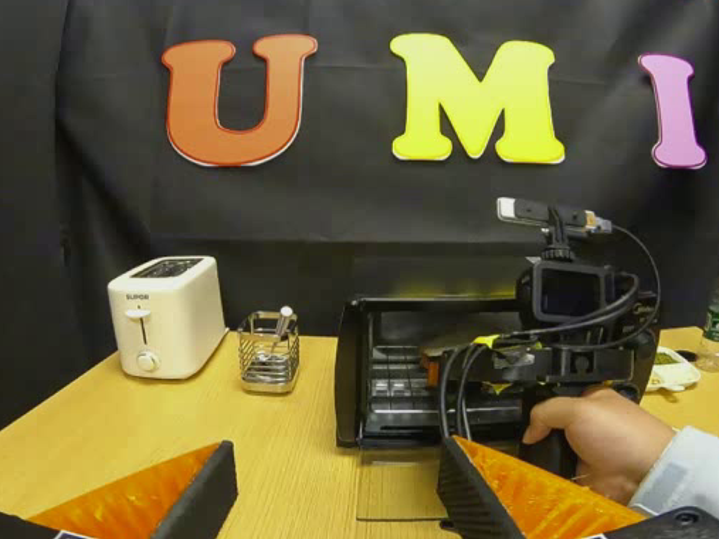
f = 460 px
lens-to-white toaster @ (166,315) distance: 54.1 cm
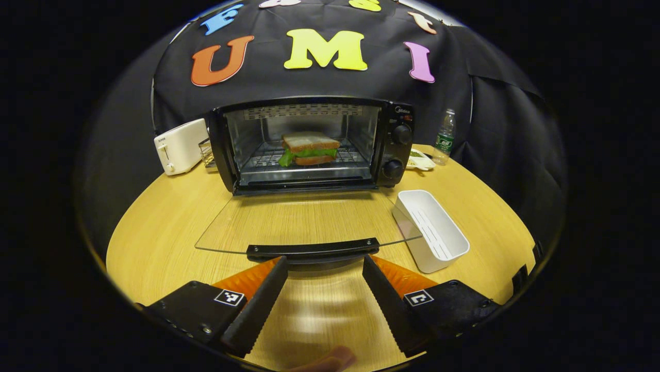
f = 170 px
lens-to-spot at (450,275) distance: 14.9 cm
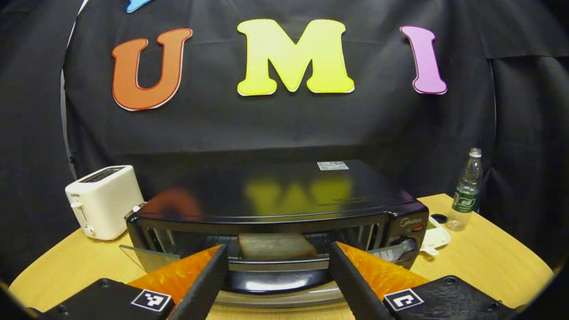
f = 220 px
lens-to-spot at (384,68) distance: 57.1 cm
